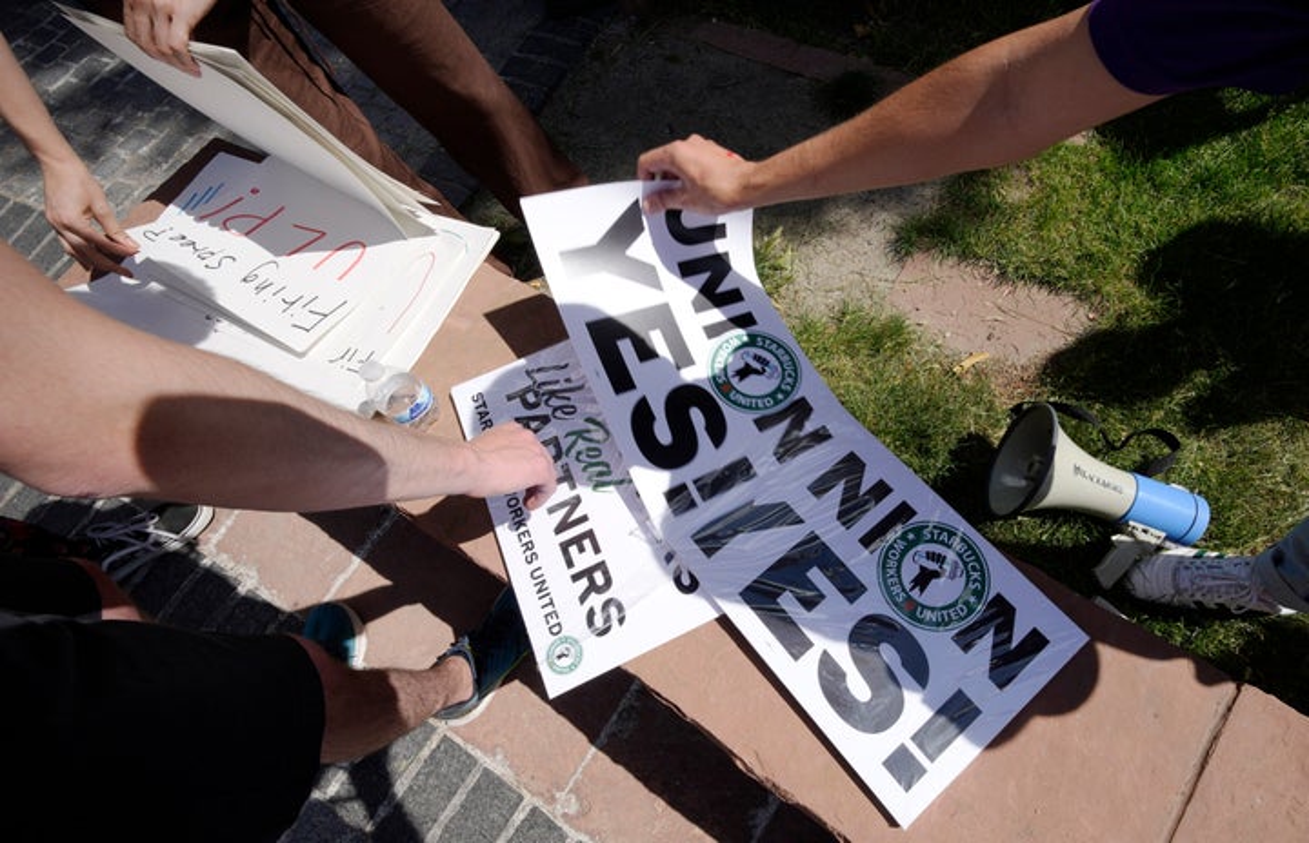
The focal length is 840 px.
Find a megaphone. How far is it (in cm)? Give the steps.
Position in the image: (1084, 482)
Endpoints: (997, 453), (1208, 524)
Apparent span = sqrt((1208 - 997)**2 + (524 - 453)**2) = 223 px
Actual span ~ 31.8 cm
Distance = focal length * actual span / apparent span = 840 * 31.8 / 223 = 119.8 cm
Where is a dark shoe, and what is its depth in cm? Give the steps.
Position in the image: (489, 654)
Endpoints: (459, 720), (513, 593)
Apparent span = sqrt((513 - 459)**2 + (720 - 593)**2) = 138 px
Actual span ~ 21.1 cm
Distance = focal length * actual span / apparent span = 840 * 21.1 / 138 = 128.4 cm
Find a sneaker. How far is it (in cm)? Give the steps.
Position in the image: (1193, 578)
Endpoints: (1106, 556), (1293, 611)
Apparent span = sqrt((1293 - 1106)**2 + (611 - 556)**2) = 195 px
Actual span ~ 27.7 cm
Distance = focal length * actual span / apparent span = 840 * 27.7 / 195 = 119.3 cm
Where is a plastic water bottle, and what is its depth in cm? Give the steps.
Position in the image: (399, 396)
Endpoints: (360, 367), (435, 420)
Apparent span = sqrt((435 - 360)**2 + (420 - 367)**2) = 92 px
Actual span ~ 12.2 cm
Distance = focal length * actual span / apparent span = 840 * 12.2 / 92 = 111.4 cm
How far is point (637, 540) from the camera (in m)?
1.027
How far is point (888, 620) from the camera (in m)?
0.941
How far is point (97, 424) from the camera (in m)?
0.723
